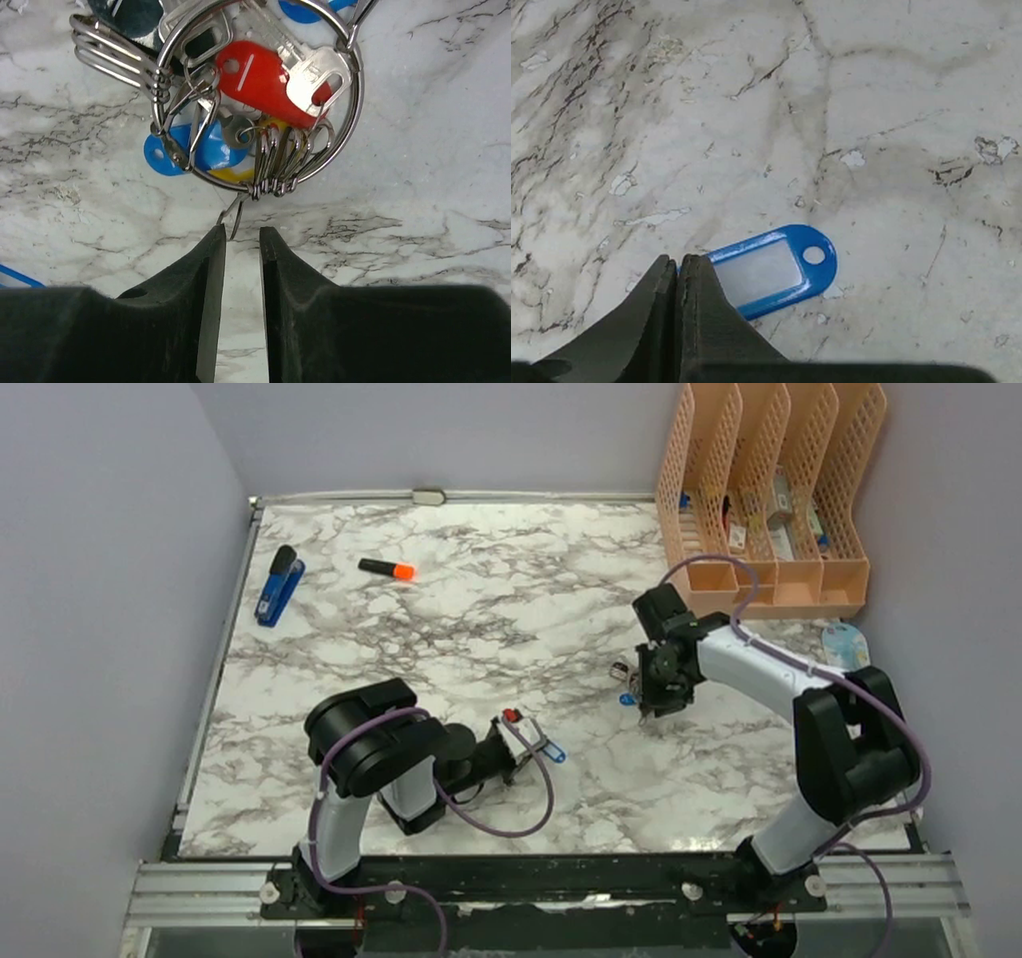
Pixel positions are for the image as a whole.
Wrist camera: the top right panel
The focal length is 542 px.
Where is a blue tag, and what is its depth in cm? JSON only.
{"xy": [772, 270], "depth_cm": 15.3}
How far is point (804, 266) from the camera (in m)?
0.152
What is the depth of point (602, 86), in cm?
19.4
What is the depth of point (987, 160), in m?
0.162
